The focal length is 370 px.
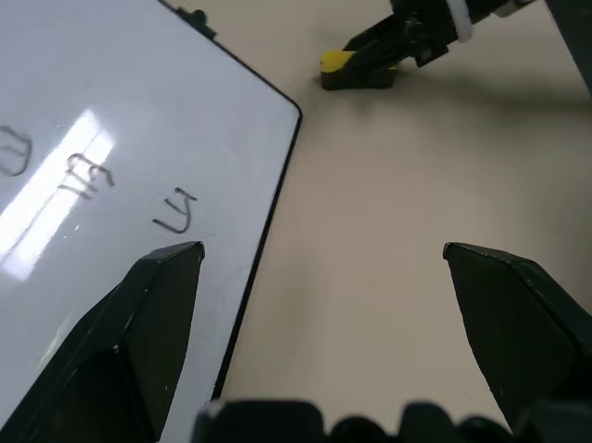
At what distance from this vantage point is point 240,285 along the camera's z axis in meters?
0.210

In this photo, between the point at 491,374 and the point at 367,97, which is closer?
the point at 491,374

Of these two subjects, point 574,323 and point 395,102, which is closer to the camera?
point 574,323

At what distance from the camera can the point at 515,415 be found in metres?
0.074

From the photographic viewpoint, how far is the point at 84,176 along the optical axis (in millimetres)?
174

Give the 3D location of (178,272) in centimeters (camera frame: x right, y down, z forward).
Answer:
(-2.6, 1.1, 8.3)

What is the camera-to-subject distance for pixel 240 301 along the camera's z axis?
206 millimetres

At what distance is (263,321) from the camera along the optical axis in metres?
0.199

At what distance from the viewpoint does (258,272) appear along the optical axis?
21.6 centimetres

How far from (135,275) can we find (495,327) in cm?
7.6

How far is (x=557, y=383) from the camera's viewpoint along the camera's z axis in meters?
0.063

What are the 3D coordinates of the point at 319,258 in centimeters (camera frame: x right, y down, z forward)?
(1.4, 2.2, 22.1)

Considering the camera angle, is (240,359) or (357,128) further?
(357,128)

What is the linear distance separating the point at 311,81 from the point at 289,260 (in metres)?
0.174

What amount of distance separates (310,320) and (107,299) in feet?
0.475

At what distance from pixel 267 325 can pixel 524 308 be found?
0.147 m

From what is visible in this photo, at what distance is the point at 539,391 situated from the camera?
0.220ft
